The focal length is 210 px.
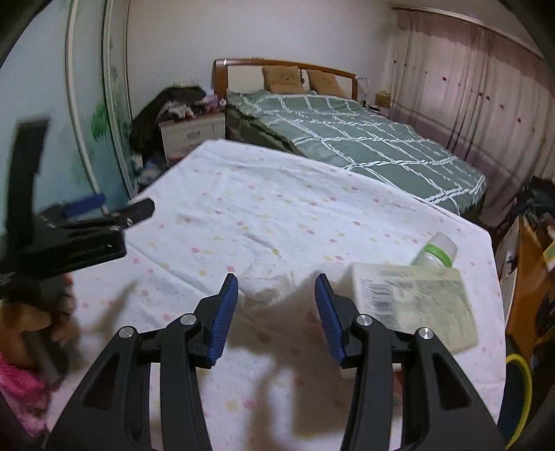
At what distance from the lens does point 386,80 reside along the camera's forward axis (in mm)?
2376

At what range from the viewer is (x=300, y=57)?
187.7 cm

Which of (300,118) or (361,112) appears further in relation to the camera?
(361,112)

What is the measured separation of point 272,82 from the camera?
1807 millimetres

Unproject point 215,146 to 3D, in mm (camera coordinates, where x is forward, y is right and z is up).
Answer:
(410, -124, 168)

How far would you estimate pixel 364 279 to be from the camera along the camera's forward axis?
0.127 meters

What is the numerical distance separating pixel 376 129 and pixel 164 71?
1.986 meters

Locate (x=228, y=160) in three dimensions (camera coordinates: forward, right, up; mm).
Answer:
(375, -87, 123)

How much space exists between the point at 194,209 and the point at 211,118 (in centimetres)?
166.2

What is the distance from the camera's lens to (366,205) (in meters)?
0.309

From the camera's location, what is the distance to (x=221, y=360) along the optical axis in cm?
14.5

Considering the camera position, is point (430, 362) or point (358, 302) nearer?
point (430, 362)

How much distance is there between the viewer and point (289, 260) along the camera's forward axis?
230mm

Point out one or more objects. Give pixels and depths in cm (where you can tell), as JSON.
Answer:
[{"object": "crumpled tissue", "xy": [273, 288]}, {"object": "yellow-rimmed bin", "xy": [519, 392]}, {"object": "tabletop", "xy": [242, 215], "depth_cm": 27.7}, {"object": "table", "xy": [277, 215], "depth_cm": 28.2}]

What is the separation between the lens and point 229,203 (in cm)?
29.4

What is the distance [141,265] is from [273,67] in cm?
230.1

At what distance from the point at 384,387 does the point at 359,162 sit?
38.52 inches

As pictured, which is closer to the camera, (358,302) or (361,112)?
(358,302)
